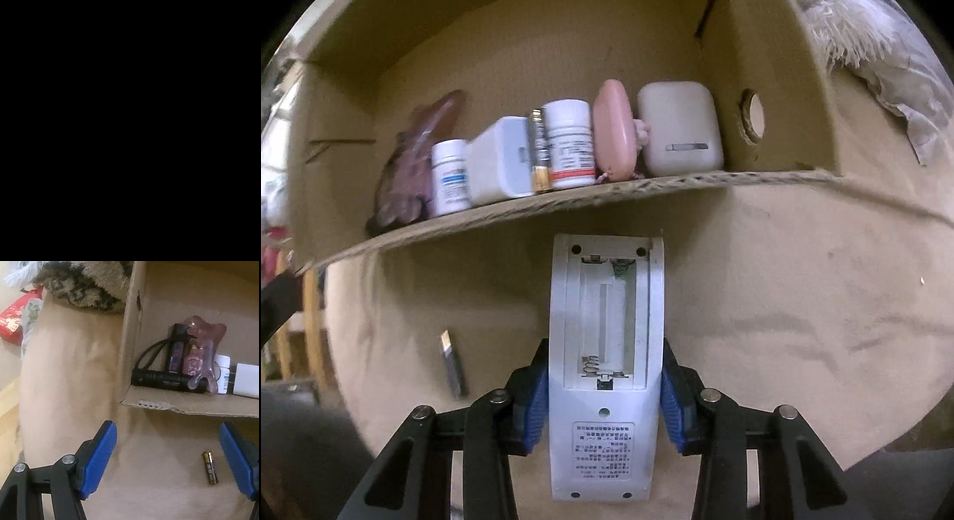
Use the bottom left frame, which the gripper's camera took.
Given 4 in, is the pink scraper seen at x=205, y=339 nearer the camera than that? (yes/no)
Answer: no
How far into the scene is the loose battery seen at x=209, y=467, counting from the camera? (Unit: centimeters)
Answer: Depth: 18.9 cm.
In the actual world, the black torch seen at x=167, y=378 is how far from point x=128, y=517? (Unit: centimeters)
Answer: It comes to 17.5 cm.
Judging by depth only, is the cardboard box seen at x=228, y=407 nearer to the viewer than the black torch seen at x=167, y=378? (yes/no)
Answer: yes
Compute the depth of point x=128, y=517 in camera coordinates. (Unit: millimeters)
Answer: Its depth is about 181 mm.
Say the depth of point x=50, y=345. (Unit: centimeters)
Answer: Looks like 24.1 cm.
